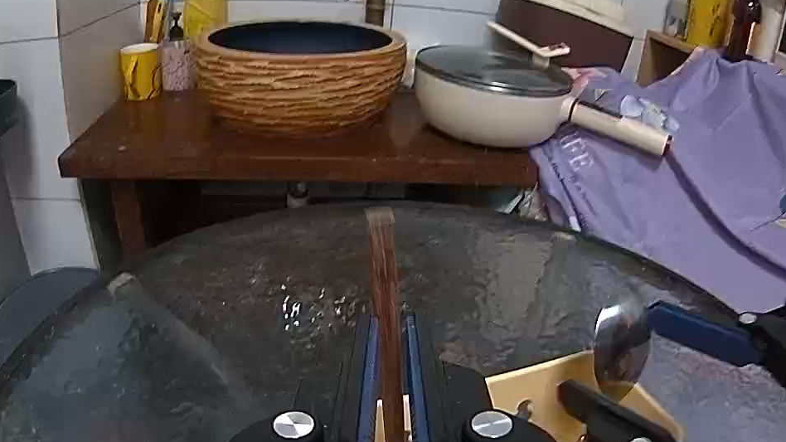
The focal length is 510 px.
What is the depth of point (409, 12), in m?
1.124
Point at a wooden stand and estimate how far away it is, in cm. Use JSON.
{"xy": [230, 144], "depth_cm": 78.3}
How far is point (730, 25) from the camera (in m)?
0.938
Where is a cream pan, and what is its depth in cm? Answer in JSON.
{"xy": [492, 103], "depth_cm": 77.3}
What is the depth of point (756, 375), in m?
0.405
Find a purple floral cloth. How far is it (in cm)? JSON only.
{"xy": [769, 202], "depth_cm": 71.7}
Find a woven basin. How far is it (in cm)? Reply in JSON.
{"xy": [301, 78], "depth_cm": 73.1}
